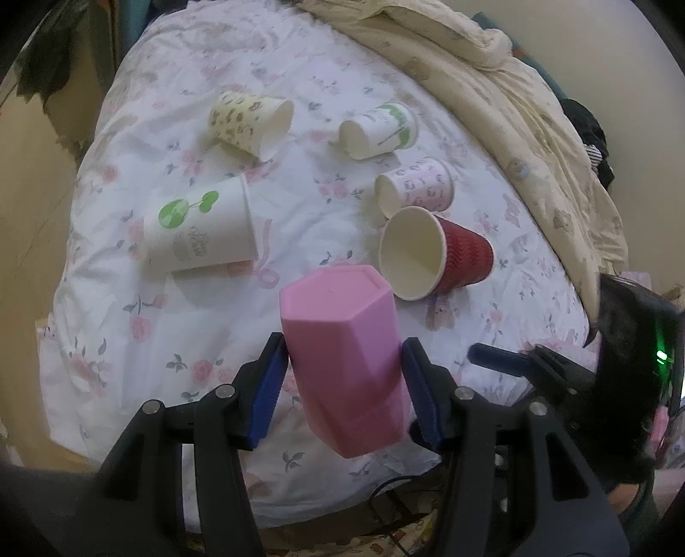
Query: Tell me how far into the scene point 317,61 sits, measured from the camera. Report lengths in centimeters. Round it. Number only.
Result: 34
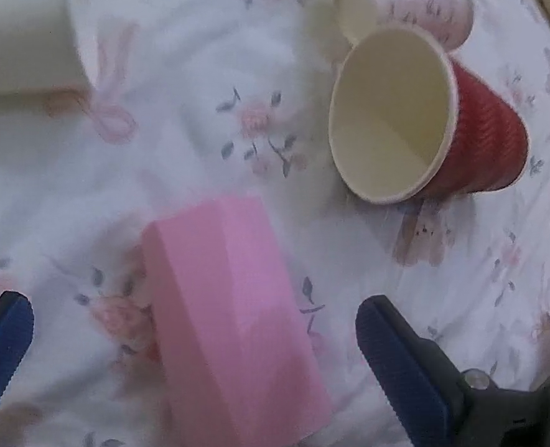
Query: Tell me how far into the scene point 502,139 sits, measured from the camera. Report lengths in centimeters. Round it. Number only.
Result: 18
